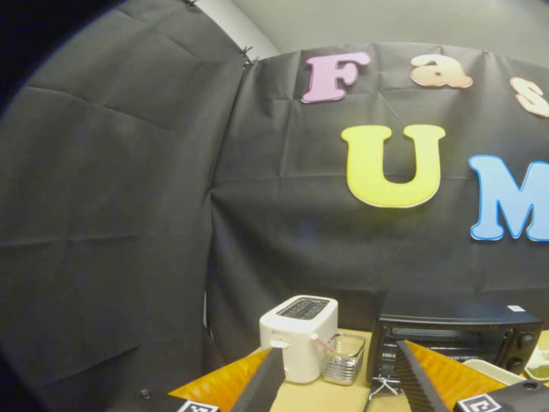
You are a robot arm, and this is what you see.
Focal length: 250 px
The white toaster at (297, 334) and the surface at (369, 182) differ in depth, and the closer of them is the white toaster at (297, 334).
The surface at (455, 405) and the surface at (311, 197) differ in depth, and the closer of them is the surface at (455, 405).
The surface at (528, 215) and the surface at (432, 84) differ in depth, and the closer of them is the surface at (528, 215).
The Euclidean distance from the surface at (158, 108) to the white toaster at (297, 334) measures 0.909 metres.
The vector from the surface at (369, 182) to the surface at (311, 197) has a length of 0.204 metres.
